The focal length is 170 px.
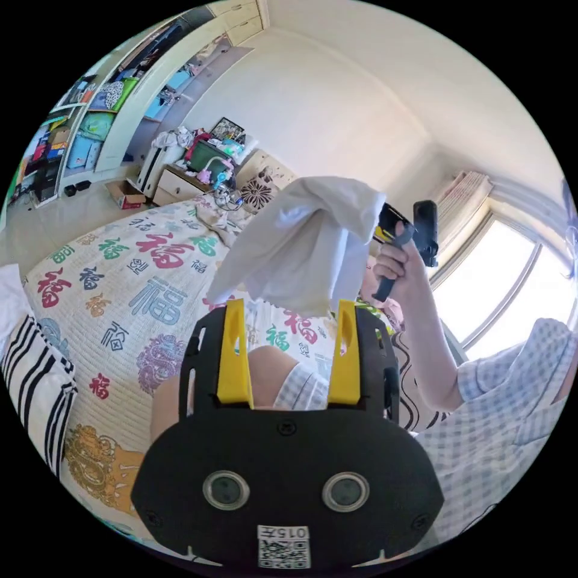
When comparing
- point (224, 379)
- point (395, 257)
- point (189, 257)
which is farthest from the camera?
point (189, 257)

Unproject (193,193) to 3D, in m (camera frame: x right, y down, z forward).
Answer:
(-0.818, -0.837, 1.119)

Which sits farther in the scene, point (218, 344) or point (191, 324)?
point (191, 324)

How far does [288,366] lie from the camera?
14.06 inches

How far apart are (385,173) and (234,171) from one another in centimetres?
167.5

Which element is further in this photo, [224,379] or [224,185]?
[224,185]

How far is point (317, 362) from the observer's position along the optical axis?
65.1cm

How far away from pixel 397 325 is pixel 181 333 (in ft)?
4.131

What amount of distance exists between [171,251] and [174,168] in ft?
3.989

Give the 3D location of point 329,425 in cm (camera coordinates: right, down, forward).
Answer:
(1.2, 4.4, 4.5)

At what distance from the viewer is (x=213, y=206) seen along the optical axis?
103.4 cm

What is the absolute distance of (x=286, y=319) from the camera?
2.373 ft

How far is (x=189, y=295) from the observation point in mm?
462

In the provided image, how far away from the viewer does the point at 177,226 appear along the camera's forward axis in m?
0.636

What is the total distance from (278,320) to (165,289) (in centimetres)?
42.8

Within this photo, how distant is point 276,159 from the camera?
144.0 cm

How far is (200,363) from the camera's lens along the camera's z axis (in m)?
0.071

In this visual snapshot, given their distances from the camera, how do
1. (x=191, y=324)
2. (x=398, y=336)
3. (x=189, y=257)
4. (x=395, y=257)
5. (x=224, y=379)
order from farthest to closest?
(x=398, y=336) → (x=189, y=257) → (x=191, y=324) → (x=395, y=257) → (x=224, y=379)

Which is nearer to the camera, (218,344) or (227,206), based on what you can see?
(218,344)

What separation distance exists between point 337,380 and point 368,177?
217.4cm

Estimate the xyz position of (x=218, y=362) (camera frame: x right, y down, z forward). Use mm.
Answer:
(-35, 32, 72)

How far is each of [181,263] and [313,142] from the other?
5.888 ft

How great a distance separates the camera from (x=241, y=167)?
140.0cm
